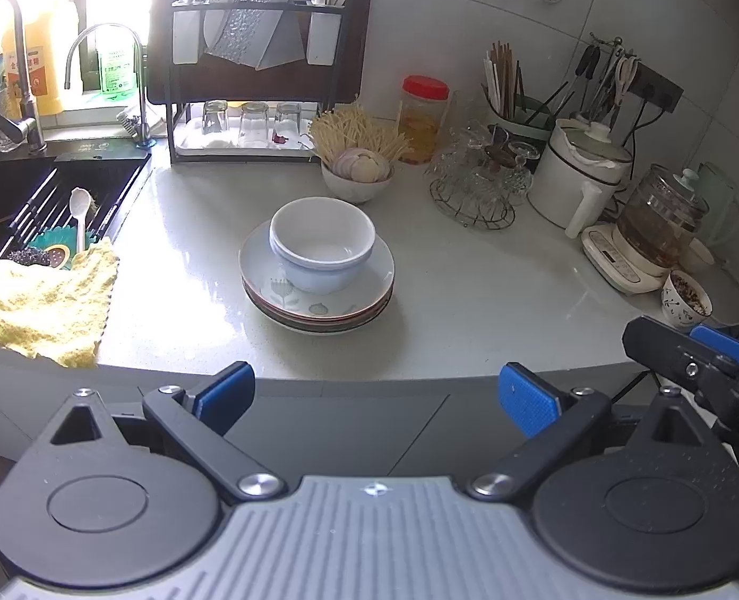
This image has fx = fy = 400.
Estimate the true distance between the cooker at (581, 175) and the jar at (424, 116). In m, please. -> Around 0.327m.
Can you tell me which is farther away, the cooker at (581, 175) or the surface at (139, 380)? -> The cooker at (581, 175).
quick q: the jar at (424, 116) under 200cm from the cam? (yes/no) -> Yes.
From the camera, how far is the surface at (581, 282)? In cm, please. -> Around 63.3cm.
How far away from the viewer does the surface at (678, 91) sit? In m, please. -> Around 0.750m.
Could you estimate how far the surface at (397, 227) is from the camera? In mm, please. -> Around 631mm.
